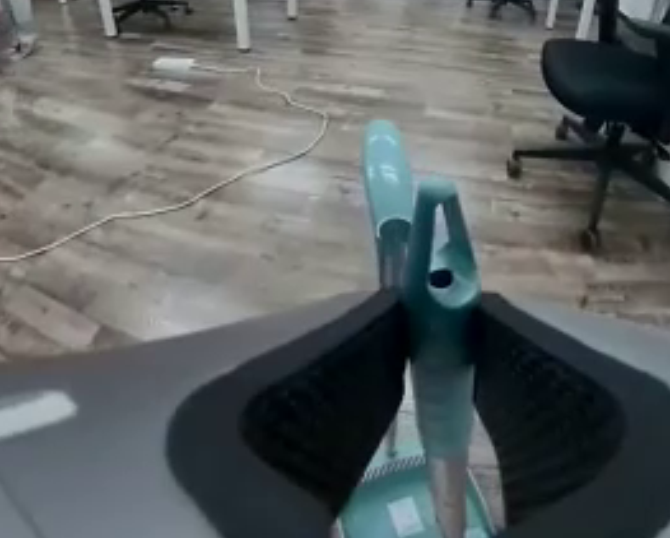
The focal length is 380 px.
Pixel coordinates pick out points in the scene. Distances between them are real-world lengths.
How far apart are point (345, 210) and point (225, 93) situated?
963 mm

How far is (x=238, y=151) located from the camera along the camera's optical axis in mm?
1397

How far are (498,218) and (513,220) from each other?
4.8 centimetres

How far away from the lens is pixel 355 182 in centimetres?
125.9

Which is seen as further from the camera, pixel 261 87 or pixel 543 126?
pixel 261 87

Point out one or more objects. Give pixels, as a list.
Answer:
- teal broom [431, 350]

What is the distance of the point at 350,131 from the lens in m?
1.45

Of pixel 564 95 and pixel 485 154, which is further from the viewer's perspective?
pixel 485 154

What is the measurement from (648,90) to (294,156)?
3.811 ft

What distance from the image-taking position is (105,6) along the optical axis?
2.10 m

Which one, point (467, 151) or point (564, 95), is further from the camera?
point (467, 151)

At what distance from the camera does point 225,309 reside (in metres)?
1.00

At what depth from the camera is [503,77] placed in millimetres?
1696

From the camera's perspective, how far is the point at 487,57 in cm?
187.8

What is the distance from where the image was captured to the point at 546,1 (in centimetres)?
272.4

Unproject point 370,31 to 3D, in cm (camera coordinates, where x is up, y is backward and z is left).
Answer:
(150.5, -217.2, -17.3)

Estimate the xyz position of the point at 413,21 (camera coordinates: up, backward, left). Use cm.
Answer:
(172.4, -230.2, -50.5)

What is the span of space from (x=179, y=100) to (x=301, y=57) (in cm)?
70.8
